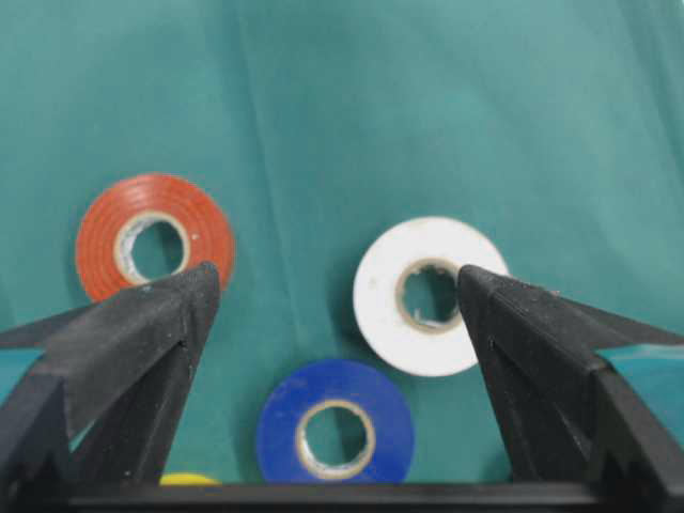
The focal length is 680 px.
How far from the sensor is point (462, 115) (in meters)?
0.359

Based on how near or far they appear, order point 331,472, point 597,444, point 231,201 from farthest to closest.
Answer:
point 231,201 → point 331,472 → point 597,444

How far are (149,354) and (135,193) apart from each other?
0.749ft

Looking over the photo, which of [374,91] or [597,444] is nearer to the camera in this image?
[597,444]

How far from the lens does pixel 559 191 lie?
354 millimetres

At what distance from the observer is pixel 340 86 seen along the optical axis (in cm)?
36.0

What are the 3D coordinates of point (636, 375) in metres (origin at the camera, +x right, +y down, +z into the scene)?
(0.041, 0.017, 0.091)

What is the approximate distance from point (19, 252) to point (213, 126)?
0.120 m

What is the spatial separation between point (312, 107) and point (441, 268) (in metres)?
0.109

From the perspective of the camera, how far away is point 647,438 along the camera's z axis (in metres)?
0.087

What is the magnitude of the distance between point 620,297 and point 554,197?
0.061 m

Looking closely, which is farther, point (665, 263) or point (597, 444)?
point (665, 263)

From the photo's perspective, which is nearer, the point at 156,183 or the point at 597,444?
the point at 597,444

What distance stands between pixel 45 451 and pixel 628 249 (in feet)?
1.063

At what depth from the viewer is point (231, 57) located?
362mm

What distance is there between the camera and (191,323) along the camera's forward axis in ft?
0.479

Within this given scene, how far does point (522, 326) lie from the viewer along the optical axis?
0.121 meters

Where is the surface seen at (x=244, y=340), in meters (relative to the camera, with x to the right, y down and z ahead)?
(-0.045, 0.045, 0.347)

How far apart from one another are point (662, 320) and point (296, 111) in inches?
8.55

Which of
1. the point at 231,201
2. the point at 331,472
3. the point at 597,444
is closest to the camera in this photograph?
the point at 597,444

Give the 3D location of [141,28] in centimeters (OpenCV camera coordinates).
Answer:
(-10.3, -12.0, 36.3)

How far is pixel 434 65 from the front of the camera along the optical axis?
36.1 cm

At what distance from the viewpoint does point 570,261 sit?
35.0 centimetres
